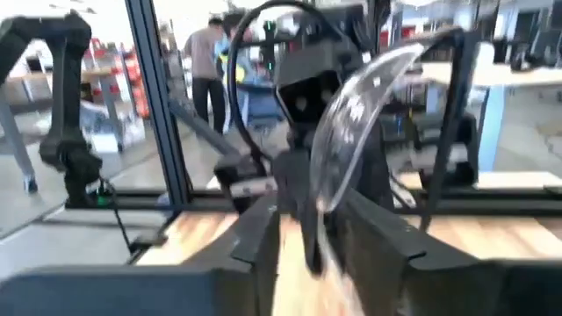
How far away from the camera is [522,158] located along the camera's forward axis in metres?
2.190

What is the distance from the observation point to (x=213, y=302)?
0.116 feet

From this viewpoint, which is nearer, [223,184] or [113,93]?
[223,184]

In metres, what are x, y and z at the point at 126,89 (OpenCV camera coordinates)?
(-1.948, -0.847, 3.590)

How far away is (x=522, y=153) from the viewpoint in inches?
89.91

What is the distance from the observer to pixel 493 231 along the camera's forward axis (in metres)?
0.434

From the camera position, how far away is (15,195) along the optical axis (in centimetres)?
240.7

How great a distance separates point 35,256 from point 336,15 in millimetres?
2104

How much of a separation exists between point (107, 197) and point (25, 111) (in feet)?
9.745

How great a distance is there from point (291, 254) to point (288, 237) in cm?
4.4

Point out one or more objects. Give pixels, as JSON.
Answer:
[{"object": "person", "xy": [209, 61]}]

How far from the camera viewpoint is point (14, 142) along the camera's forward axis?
2.347m

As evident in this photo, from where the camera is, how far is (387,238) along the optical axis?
0.222 feet

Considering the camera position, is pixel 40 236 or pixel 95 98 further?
pixel 95 98

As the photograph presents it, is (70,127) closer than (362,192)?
No

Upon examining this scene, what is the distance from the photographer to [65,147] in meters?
0.577

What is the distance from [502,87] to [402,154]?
1.682 meters

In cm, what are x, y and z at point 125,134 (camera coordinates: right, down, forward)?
(-193.6, -27.5, 353.1)
